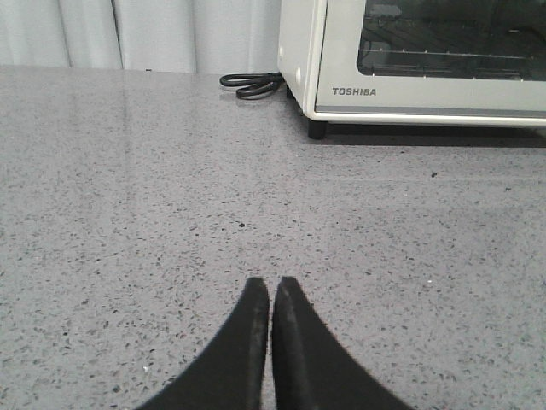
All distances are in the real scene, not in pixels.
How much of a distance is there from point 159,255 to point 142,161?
0.134 meters

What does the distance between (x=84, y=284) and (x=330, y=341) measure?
180 mm

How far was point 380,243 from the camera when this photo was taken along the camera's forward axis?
10.63 inches

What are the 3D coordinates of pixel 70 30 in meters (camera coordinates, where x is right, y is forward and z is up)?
(-0.287, 0.600, 0.222)

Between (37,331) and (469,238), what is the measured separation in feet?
0.834

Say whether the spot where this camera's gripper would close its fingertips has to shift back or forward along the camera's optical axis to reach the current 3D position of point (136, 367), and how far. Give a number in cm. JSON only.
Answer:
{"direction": "forward", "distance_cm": 6.3}

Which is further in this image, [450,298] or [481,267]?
[481,267]

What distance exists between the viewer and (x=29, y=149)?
0.364m

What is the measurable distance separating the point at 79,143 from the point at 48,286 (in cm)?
19.4

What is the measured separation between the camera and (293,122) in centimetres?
46.5

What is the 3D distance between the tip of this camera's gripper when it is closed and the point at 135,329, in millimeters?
108

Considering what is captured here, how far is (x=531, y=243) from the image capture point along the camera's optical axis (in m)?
0.280

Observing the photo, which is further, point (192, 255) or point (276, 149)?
point (276, 149)

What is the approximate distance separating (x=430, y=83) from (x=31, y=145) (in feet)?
1.182

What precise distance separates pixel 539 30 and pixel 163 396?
43.7cm

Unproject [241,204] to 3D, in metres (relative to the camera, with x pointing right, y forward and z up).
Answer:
(-0.023, 0.302, -0.012)

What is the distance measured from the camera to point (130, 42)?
24.26 inches

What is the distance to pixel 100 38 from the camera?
61.0cm

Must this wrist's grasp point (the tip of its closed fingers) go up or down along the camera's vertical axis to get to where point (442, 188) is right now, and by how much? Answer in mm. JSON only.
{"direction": "up", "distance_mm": 33}

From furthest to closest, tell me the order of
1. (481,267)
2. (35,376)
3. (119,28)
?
(119,28), (481,267), (35,376)

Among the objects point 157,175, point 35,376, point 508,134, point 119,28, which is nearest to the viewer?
point 35,376

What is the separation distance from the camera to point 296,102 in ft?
1.762

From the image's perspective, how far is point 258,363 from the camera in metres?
0.073

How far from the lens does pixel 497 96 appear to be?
0.399 m

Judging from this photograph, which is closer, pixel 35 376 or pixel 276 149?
pixel 35 376

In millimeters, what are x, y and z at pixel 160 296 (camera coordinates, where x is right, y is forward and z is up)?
(-58, 216, -56)

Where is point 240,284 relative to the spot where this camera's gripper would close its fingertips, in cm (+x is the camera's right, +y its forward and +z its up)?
(-1.8, 11.2, -1.9)
